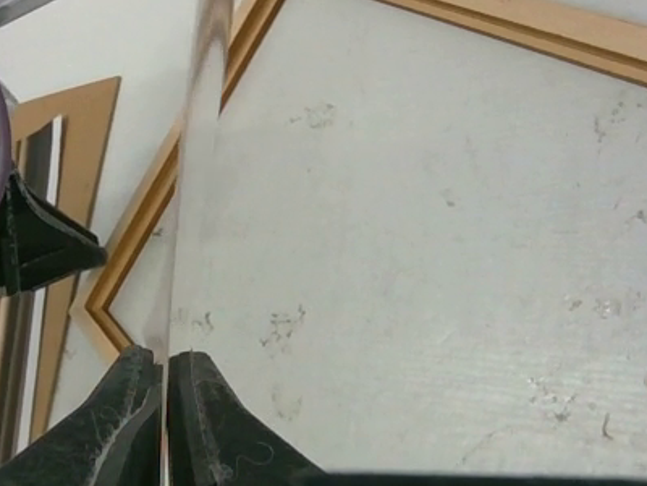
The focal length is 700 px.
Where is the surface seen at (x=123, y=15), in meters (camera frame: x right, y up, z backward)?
(-0.190, 0.218, -0.655)

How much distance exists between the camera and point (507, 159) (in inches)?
15.68

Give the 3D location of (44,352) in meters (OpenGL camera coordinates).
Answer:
(-0.245, -0.096, -0.585)

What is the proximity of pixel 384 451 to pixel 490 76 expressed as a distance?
0.700ft

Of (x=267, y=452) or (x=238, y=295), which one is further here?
(x=238, y=295)

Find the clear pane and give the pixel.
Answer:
[194, 175]

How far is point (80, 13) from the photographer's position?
70.8 centimetres

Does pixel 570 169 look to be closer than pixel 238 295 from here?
Yes

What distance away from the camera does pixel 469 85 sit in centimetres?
42.3

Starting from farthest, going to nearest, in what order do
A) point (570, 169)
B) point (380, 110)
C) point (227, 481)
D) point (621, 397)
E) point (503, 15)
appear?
1. point (380, 110)
2. point (503, 15)
3. point (570, 169)
4. point (621, 397)
5. point (227, 481)

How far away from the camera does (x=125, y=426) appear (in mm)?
92

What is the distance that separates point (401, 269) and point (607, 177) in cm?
11.1

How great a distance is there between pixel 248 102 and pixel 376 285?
18.5 centimetres

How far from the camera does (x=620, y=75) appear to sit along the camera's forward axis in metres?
0.376

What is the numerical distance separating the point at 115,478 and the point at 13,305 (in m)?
0.618

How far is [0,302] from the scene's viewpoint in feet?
2.121

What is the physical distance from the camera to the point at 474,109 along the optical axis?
41.7 centimetres

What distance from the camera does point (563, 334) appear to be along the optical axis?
14.10 inches
